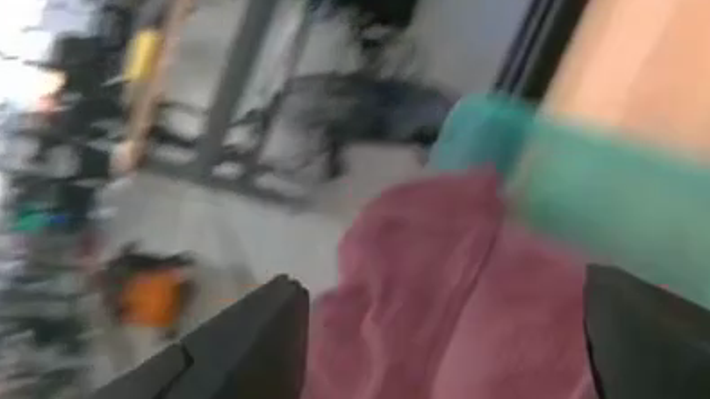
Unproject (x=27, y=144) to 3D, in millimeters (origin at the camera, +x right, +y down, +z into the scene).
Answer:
(-1919, -325, 3504)

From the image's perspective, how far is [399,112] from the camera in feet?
5.45

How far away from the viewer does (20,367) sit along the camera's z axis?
13.684ft

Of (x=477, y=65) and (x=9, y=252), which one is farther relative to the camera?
(x=9, y=252)

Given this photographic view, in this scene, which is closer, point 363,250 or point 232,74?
point 363,250

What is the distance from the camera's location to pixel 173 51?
7.250 ft

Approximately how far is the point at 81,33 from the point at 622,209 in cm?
343.6

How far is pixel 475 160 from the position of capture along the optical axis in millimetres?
336

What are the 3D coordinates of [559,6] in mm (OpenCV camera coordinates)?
(131, -124, 362)

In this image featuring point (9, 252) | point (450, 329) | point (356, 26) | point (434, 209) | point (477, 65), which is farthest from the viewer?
point (9, 252)

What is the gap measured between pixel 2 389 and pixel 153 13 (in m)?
3.21

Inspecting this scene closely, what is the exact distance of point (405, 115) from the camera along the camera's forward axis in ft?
5.45

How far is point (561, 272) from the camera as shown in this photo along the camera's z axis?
250 millimetres

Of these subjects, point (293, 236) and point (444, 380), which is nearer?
point (444, 380)

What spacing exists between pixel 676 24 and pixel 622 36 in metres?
0.03

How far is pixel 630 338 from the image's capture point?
0.09 meters

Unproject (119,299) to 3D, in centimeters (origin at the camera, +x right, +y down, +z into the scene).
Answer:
(-144.5, 61.3, 367.9)

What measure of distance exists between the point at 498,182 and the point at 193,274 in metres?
3.85

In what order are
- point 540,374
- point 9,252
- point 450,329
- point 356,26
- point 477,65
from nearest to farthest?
point 540,374 < point 450,329 < point 477,65 < point 356,26 < point 9,252

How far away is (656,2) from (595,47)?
43mm

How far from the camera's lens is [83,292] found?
13.344ft

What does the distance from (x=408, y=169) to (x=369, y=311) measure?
178.7 centimetres

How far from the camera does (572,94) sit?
1.155ft
